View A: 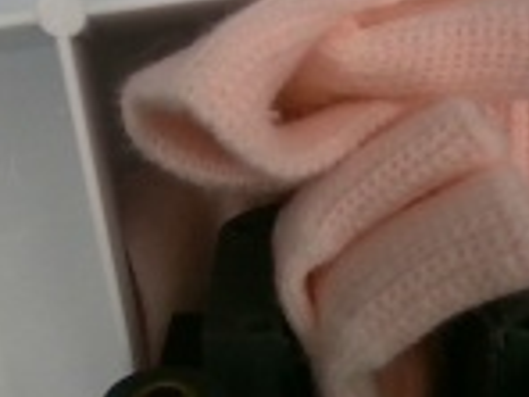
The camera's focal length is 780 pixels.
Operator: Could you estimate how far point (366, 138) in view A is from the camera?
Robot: 66 mm.
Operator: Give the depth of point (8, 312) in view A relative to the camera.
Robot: 122 mm.
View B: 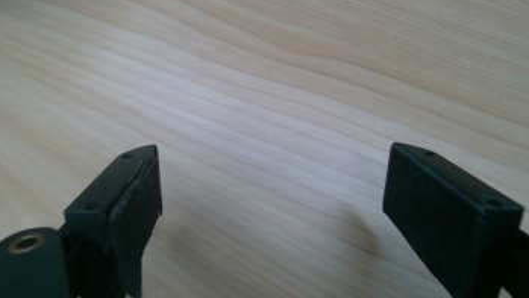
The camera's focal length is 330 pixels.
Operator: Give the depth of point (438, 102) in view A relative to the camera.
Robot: 64 mm.
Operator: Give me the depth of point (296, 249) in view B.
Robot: 109 mm.
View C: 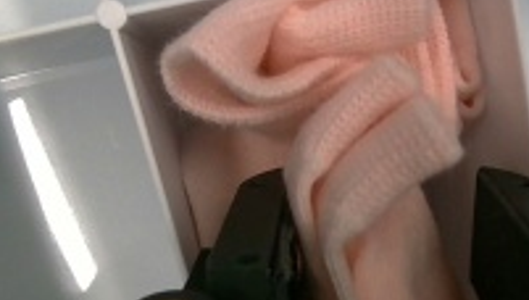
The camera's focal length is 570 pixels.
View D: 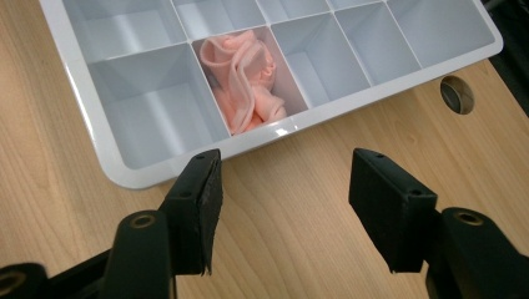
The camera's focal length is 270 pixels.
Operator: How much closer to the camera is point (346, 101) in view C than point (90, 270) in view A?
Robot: 39 mm.
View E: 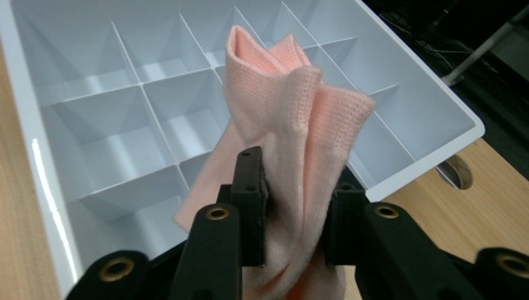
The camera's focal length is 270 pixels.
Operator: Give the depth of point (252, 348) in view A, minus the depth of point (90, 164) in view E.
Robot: -147 mm.
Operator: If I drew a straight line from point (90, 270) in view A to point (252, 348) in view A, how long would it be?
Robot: 61 mm.
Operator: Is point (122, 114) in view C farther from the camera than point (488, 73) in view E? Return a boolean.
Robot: False
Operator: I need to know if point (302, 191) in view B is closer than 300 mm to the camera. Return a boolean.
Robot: True
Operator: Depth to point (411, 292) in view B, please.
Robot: 105 mm.
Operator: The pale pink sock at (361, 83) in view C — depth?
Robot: 84 mm.
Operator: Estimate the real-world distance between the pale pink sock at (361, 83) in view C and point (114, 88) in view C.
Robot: 69 mm.
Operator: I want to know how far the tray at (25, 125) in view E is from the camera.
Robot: 141 mm.
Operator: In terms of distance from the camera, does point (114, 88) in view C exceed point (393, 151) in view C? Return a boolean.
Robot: True
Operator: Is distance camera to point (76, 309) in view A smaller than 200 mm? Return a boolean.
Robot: True
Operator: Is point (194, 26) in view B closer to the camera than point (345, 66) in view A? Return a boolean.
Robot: False
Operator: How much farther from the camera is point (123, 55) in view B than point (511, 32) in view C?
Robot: 56 mm.
